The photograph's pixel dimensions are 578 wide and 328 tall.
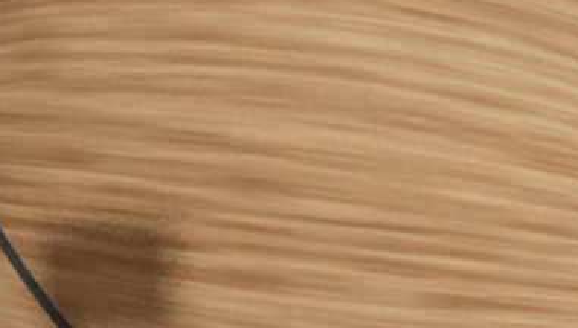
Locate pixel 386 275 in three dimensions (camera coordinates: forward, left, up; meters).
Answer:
(0.140, -0.033, -0.038)

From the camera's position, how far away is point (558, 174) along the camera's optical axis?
0.430 ft

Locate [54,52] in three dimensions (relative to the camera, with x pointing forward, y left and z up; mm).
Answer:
(154, 96, 47)

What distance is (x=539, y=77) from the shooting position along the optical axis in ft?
0.43

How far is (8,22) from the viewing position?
6.19 inches

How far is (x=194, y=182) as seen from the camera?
0.15 metres

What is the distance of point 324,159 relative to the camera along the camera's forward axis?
142mm

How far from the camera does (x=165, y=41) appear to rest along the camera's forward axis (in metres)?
0.15

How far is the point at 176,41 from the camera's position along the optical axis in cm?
14.7

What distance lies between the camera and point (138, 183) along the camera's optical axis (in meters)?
0.15

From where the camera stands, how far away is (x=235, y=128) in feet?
0.48

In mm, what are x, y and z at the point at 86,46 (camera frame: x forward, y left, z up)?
(152, 80, 47)
